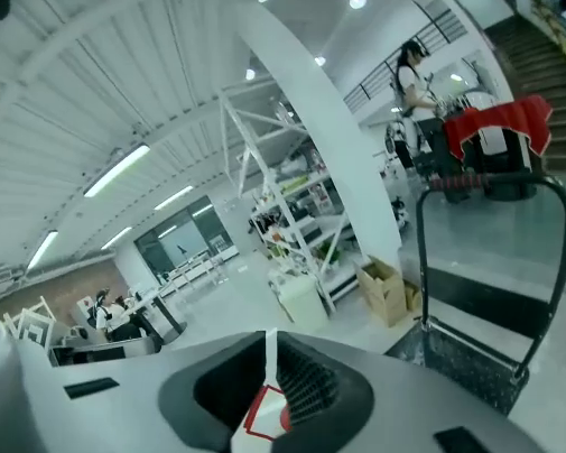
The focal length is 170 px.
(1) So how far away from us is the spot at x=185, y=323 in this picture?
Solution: Around 244.0 cm.
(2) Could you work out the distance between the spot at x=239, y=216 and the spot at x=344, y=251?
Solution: Around 415.0 cm.
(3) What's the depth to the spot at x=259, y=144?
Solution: Around 115.8 cm.
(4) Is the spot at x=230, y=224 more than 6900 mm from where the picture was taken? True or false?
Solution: False.
